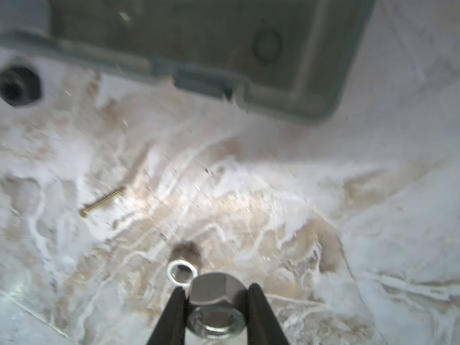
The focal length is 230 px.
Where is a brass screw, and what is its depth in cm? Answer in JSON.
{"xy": [88, 208], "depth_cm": 17.3}
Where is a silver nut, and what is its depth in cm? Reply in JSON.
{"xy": [218, 293], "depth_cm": 8.5}
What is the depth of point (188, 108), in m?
0.142
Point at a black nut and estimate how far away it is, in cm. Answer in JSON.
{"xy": [18, 80], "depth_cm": 13.8}
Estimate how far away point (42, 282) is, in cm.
20.4
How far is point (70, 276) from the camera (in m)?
0.198
